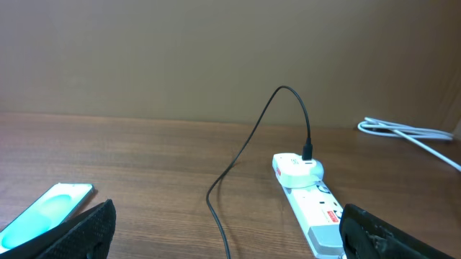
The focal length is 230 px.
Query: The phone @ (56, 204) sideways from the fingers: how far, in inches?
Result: It's 10.1 inches to the left.
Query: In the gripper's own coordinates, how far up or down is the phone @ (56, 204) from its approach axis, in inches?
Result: Shift 6.9 inches down.
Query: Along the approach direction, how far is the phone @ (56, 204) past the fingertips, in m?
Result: 0.192 meters or so.
